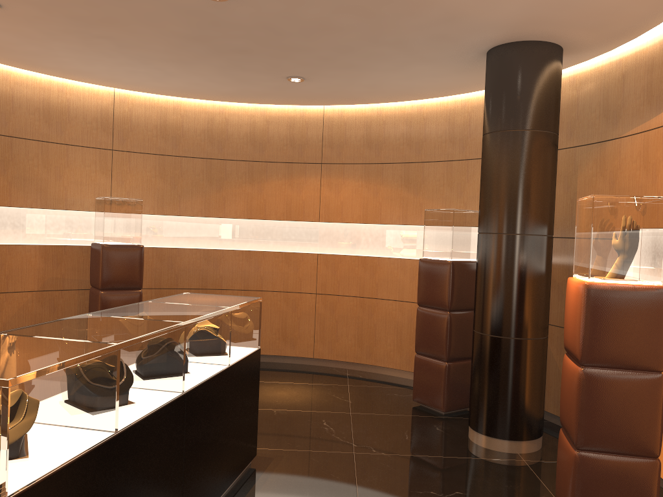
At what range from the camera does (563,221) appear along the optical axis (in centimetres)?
535

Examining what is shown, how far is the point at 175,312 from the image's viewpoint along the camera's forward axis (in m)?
3.31

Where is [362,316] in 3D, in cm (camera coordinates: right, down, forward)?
(38, 85, 717)

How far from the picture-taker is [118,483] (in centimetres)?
239

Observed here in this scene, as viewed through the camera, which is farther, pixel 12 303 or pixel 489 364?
pixel 12 303

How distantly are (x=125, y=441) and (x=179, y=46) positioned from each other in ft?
12.3

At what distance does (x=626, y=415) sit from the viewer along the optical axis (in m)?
3.24

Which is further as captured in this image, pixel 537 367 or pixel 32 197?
pixel 32 197

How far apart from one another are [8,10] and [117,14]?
0.84 meters

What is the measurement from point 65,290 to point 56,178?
1281 millimetres

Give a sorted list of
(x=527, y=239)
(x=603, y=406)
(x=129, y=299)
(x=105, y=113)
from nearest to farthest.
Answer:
(x=603, y=406)
(x=527, y=239)
(x=129, y=299)
(x=105, y=113)

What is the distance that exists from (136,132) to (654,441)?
6148mm

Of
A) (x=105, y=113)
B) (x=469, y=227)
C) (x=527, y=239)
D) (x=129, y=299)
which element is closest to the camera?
(x=527, y=239)

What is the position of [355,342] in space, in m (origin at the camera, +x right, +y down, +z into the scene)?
(0.30, 1.18, 7.20)

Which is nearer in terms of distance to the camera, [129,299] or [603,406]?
[603,406]

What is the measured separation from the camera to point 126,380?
95.7 inches

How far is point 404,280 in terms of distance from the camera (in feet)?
22.6

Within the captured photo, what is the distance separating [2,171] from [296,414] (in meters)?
3.99

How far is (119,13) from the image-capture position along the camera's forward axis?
4.34m

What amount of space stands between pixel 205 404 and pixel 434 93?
4.45 m

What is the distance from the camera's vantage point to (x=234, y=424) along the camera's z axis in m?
3.73

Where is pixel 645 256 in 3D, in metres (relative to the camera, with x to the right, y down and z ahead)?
(1.78, 0.05, 3.24)

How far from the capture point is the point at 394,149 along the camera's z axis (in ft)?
22.8
